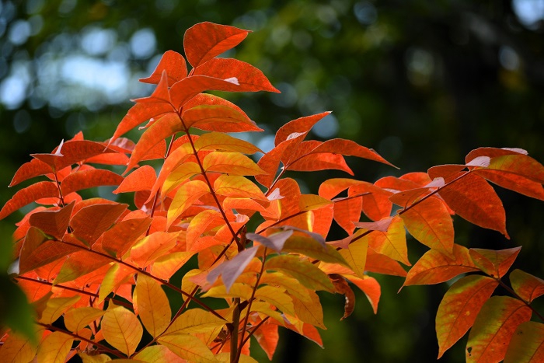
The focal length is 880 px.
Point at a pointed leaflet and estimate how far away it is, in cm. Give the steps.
Pixel: (235, 75)
Edge pixels: (195, 68), (279, 91)
Apparent span = sqrt((279 - 195)^2 + (91 - 68)^2) = 87 px
Actual span: about 6.9 cm
Depth = focal length * actual span / apparent span = 880 * 6.9 / 87 = 69.8 cm
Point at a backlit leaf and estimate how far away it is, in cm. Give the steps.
Pixel: (461, 308)
Edge pixels: (438, 357), (482, 276)
Apparent span = sqrt((482 - 438)^2 + (357 - 276)^2) = 92 px
Actual span: about 7.5 cm
Depth = focal length * actual span / apparent span = 880 * 7.5 / 92 = 71.7 cm
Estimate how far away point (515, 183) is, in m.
0.708
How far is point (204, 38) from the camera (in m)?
0.704
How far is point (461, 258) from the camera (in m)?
0.713
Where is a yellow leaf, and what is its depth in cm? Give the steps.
Pixel: (152, 305)
Edge pixels: (144, 274), (160, 333)
Apparent span = sqrt((160 - 144)^2 + (333 - 274)^2) = 61 px
Actual span: about 4.6 cm
Depth = focal length * actual span / apparent span = 880 * 4.6 / 61 = 66.4 cm
